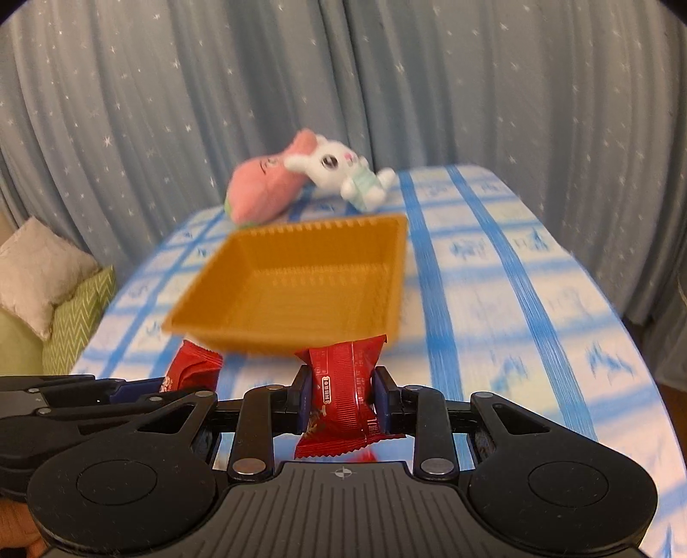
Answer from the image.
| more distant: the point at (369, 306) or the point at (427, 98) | point at (427, 98) |
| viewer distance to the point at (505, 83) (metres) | 0.603 |
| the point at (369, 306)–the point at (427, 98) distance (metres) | 0.601 |
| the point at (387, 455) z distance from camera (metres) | 0.242 |
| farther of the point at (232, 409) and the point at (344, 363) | point at (344, 363) |
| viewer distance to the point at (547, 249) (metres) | 0.395 |
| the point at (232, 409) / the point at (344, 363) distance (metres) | 0.058 |
